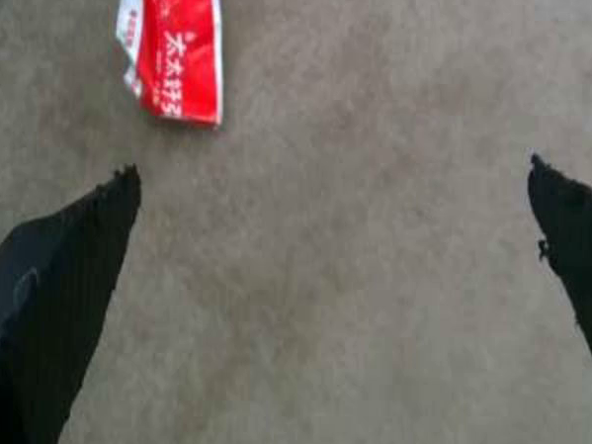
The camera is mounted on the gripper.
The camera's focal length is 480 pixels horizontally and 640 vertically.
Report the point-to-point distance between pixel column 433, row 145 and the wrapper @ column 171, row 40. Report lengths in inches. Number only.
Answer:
10.7
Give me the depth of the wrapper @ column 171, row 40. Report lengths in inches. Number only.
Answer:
19.0
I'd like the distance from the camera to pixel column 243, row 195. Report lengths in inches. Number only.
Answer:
17.6
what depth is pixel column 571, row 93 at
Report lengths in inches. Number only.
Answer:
15.2
